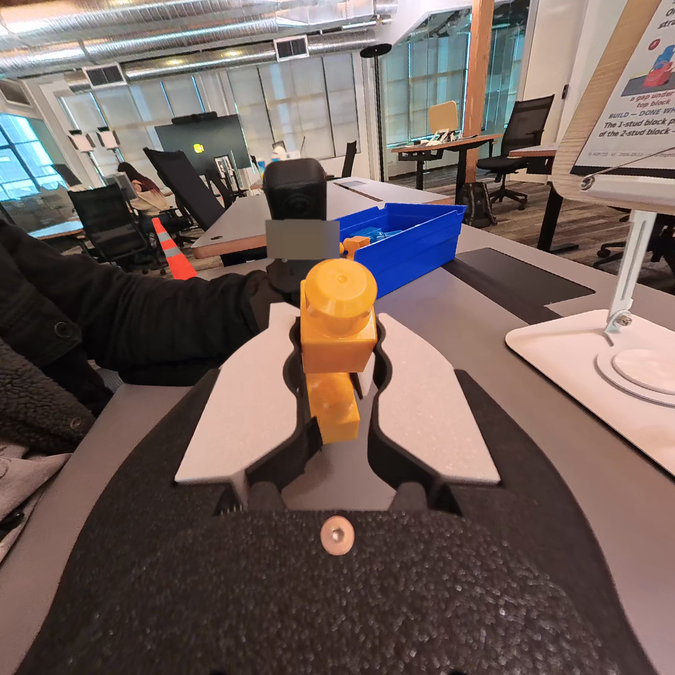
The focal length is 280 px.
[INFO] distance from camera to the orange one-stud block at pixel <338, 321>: 0.100 metres
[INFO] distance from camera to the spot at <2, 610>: 0.193 metres
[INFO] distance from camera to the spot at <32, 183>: 4.639 metres
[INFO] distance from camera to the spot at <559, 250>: 2.255 metres
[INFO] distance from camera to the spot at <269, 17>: 4.415 metres
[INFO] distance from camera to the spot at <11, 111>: 4.619 metres
